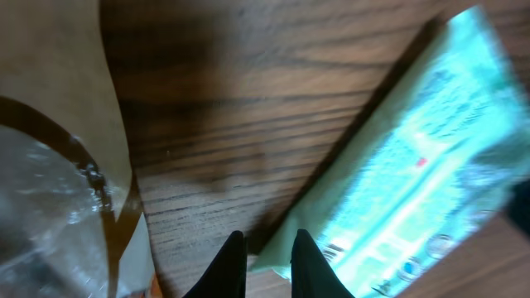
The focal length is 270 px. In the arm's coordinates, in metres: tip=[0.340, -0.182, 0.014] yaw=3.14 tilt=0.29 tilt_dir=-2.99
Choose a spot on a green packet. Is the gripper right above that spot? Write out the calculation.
Green packet: pixel (411, 190)
Going straight down, the gripper lands at: (248, 207)
Error right in the picture ≈ 0.069 m
Error up in the picture ≈ 0.006 m
Picture right, in the arm's axes = (cos(yaw), sin(yaw)) = (cos(3.14), sin(3.14)) = (-1.000, 0.002)
Picture up, in the arm's axes = (-sin(yaw), cos(yaw)) = (-0.002, -1.000)
Move = error right * picture right + error up * picture up = 0.069 * (-1.000, 0.002) + 0.006 * (-0.002, -1.000) = (-0.069, -0.006) m
Target = tip + move = (0.340, -0.182) + (-0.069, -0.006) = (0.271, -0.188) m
Length of the move = sqrt((-0.069)^2 + (-0.006)^2) = 0.069 m
Lined up (within 0.02 m)? 0.069 >= 0.02, so no
